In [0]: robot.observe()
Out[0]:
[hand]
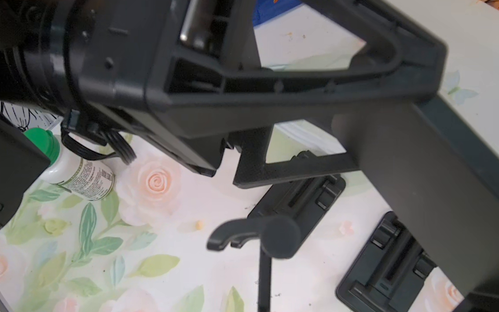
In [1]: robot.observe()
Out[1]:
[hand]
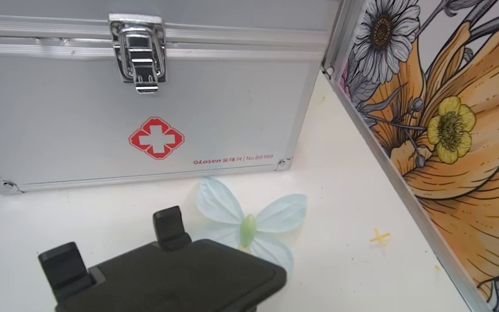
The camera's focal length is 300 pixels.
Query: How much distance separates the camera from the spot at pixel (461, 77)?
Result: 13 in
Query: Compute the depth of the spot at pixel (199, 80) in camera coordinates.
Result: 9 in
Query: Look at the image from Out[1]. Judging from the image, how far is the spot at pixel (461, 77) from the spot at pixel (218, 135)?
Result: 10 in
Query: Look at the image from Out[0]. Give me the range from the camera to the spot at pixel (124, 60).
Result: 3 in
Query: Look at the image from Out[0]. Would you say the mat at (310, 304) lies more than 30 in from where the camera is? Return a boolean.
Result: False
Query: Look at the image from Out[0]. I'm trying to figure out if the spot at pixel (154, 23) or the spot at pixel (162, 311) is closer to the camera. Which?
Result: The spot at pixel (154, 23)
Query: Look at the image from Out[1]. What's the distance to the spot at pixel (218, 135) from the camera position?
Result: 10 in
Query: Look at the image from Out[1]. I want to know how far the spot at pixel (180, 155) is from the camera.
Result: 10 in
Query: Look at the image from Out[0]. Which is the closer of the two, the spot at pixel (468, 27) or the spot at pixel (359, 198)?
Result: The spot at pixel (359, 198)
